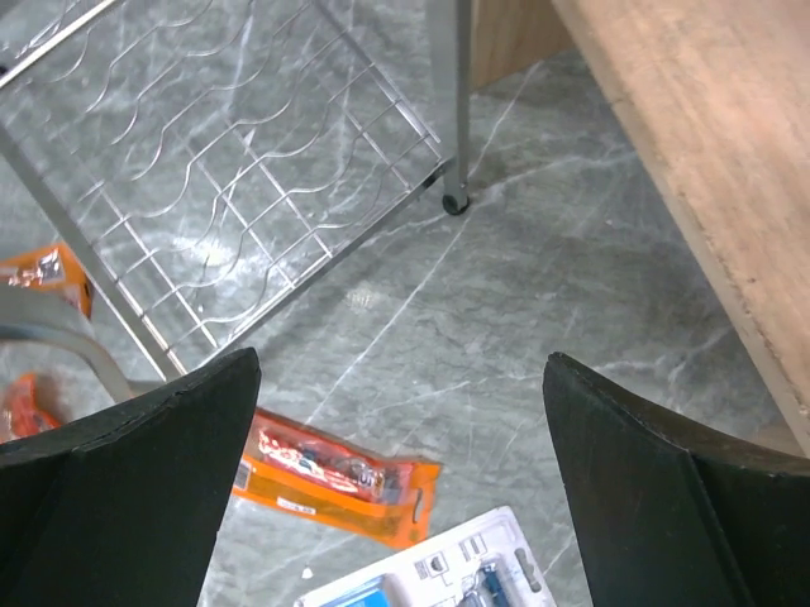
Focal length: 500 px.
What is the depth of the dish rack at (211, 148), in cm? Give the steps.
Physical size ~ 32.9 cm
Edge pixels: (66, 242), (354, 40)
Size in the image = sqrt((354 - 66)**2 + (242 - 40)**2) = 352 px
Depth = focal length * physical size / size in the image = 500 * 32.9 / 352 = 46.7 cm
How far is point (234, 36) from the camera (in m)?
0.475
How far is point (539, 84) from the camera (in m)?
0.451
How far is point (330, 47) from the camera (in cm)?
46.8
